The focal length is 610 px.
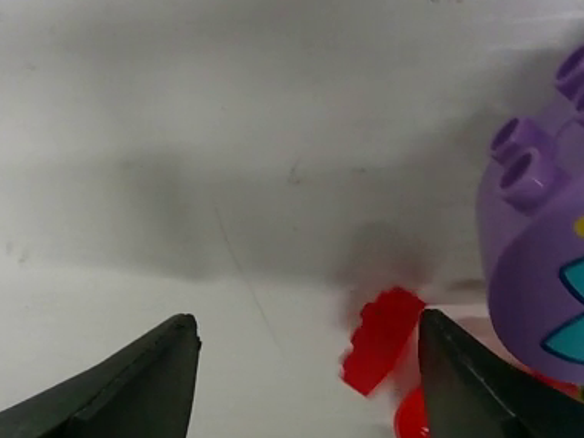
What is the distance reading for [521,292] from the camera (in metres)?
0.10

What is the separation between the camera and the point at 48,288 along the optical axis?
17.7 cm

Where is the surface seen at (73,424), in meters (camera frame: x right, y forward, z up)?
(-0.029, 0.082, -0.028)

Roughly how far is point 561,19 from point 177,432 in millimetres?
115

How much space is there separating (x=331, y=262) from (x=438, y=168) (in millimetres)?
37

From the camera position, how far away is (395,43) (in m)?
0.13

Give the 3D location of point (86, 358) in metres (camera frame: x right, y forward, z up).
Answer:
(-0.063, 0.189, -0.043)

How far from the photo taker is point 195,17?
13.1 cm

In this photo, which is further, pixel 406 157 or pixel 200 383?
pixel 200 383

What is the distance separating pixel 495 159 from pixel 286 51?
51 millimetres

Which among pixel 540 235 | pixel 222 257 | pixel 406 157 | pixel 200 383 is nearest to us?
pixel 540 235

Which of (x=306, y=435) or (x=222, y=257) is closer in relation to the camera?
(x=222, y=257)

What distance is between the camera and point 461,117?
0.13m

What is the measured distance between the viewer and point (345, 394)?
0.18 meters

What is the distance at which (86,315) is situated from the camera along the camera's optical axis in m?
0.18

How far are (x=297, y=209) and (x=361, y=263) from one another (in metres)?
0.02

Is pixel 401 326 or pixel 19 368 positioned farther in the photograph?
pixel 19 368

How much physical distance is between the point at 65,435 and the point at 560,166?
0.258 feet

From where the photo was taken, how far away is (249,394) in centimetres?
18.4

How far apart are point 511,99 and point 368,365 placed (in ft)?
0.24

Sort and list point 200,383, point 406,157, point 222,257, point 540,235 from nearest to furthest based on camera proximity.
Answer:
point 540,235 → point 406,157 → point 222,257 → point 200,383

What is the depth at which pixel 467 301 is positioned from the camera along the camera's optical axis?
6.04 inches

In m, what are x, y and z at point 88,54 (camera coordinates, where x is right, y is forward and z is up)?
(-0.045, 0.140, 0.037)
